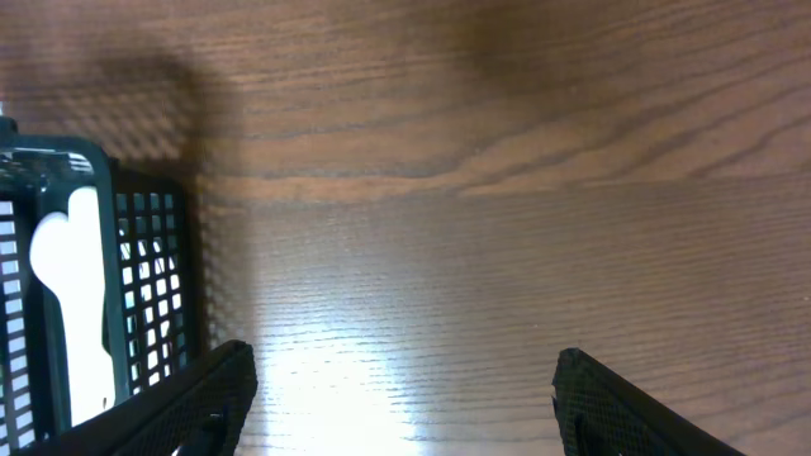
The left/right gap between the gripper fingers and the white plastic utensil handle at pixel (66, 242) measures 216 mm left.
Relative to the gripper, the black basket at pixel (29, 312) is on the left.
From the viewpoint of this photo, the white plastic utensil handle at pixel (66, 242) is 261 mm away.
